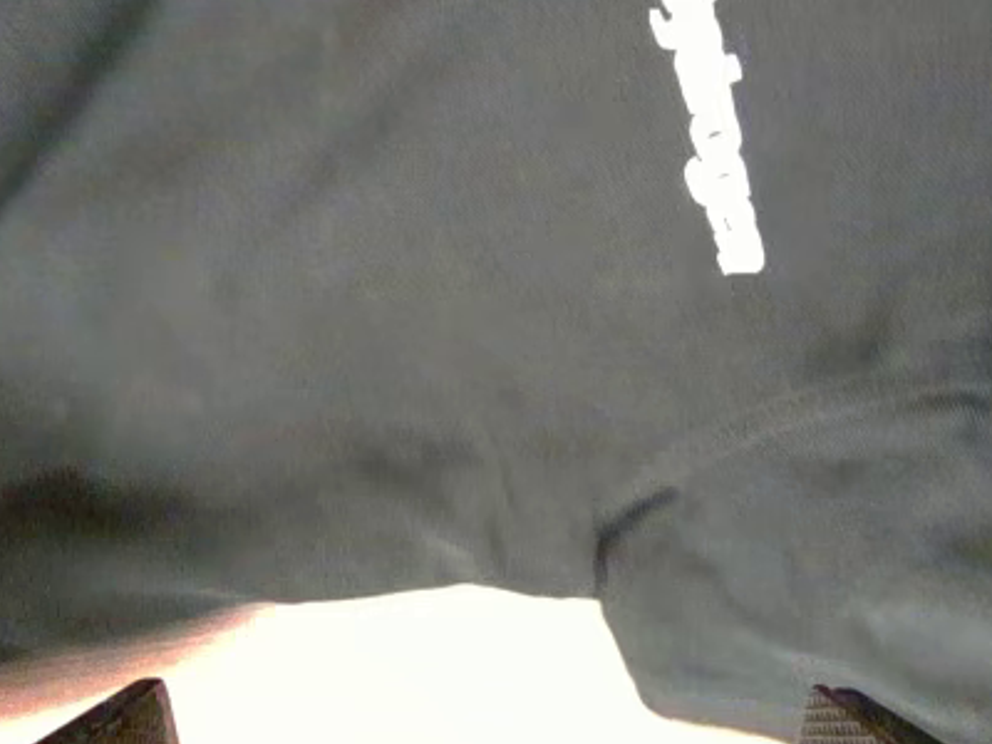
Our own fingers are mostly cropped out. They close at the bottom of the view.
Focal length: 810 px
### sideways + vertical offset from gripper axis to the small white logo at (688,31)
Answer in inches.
right by 1.4 in and up by 3.0 in

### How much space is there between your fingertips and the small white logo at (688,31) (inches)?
5.2 in

